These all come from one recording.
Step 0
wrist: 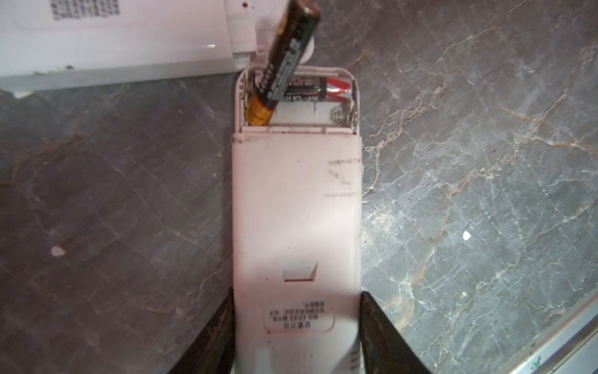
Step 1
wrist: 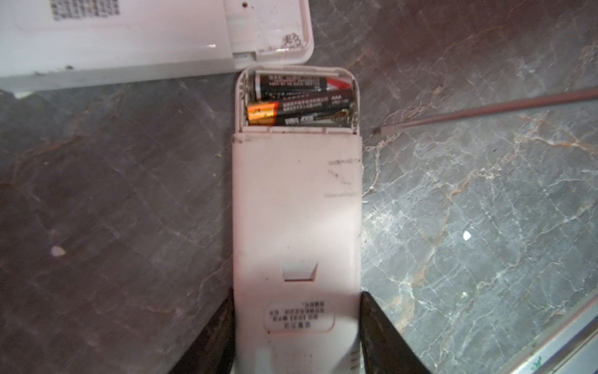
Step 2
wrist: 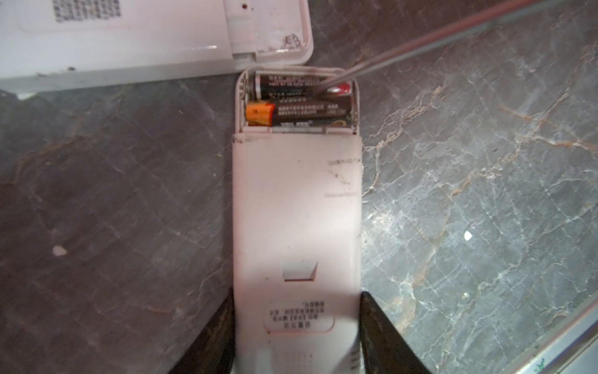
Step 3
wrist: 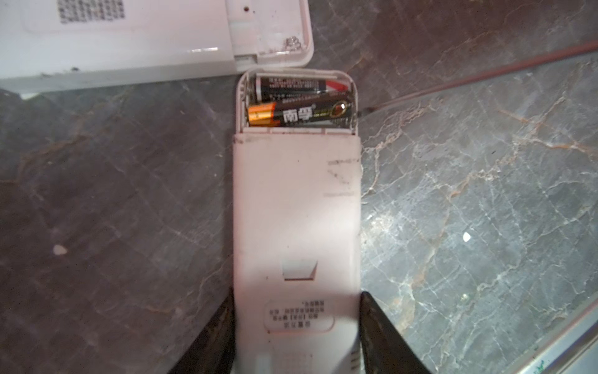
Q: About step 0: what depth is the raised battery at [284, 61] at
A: About 2.8 inches.
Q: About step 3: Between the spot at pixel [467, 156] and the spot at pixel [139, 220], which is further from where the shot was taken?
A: The spot at pixel [467, 156].
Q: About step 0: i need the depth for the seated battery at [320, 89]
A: About 3.6 inches.
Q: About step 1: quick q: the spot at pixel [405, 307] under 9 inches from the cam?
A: Yes.
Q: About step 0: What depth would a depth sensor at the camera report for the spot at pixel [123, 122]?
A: About 3.5 inches.
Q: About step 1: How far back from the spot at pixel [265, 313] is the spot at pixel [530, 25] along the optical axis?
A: About 1.5 inches.
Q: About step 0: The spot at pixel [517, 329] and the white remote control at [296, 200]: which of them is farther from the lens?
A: The spot at pixel [517, 329].
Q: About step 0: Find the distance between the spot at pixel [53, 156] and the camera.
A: About 3.4 inches.
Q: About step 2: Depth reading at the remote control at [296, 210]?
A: About 3.3 inches.
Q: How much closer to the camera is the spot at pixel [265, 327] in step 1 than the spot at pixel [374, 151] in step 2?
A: 1.0 inches.
